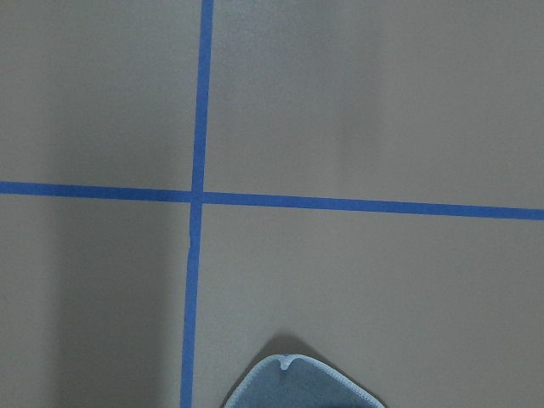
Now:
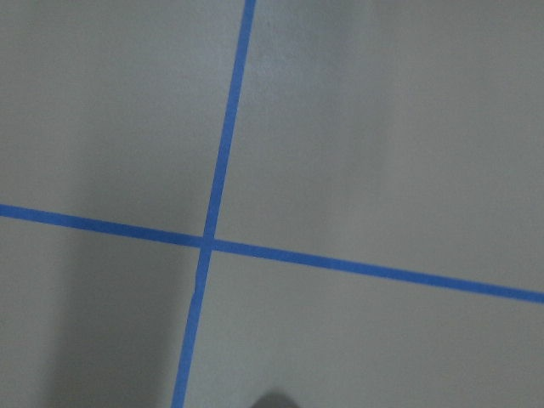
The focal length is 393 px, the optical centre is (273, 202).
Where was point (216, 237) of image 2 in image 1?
[205, 190]
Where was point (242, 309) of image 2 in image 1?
[240, 259]
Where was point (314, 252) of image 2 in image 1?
[306, 194]
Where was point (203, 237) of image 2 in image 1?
[192, 191]
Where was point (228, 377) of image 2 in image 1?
[234, 325]
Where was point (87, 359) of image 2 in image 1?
[93, 323]
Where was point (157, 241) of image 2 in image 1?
[146, 200]
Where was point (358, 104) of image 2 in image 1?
[338, 33]
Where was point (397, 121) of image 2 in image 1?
[381, 47]
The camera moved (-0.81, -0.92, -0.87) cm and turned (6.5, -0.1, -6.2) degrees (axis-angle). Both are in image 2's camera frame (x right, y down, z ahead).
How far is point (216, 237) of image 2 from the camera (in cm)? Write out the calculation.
Match in image 1: (205, 190)
Lens distortion: small
With the camera's turn undone = (205, 190) rotated by (-6.5, 0.1, 6.2) degrees = (205, 227)
Shift in x = 205 - 216 = -11 px
Pixels from centre = 205 - 273 = -68 px
Depth = (focal length × move right - pixels from centre × move ahead) / shift = (393 × (-0.81) - (-68) × (-0.87)) / (-11) = (-318.33 - 59.16) / (-11) = -377.49 / (-11) = 34.3 cm
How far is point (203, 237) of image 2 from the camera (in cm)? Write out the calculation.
Match in image 1: (192, 191)
Lens distortion: small
With the camera's turn undone = (192, 191) rotated by (-6.5, 0.1, 6.2) degrees = (192, 227)
Shift in x = 192 - 203 = -11 px
Pixels from centre = 192 - 273 = -81 px
Depth = (focal length × move right - pixels from centre × move ahead) / shift = (393 × (-0.81) - (-81) × (-0.87)) / (-11) = (-318.33 - 70.47) / (-11) = -388.8 / (-11) = 35.3 cm
